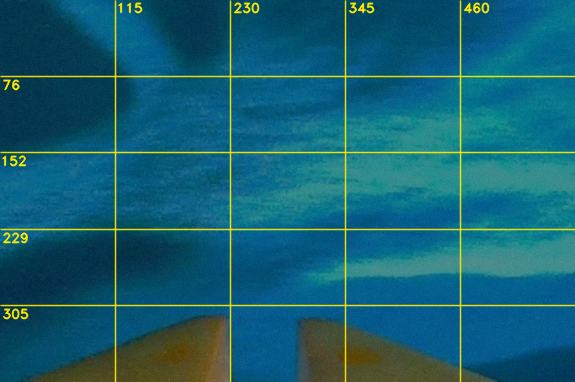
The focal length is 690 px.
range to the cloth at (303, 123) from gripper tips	3 cm
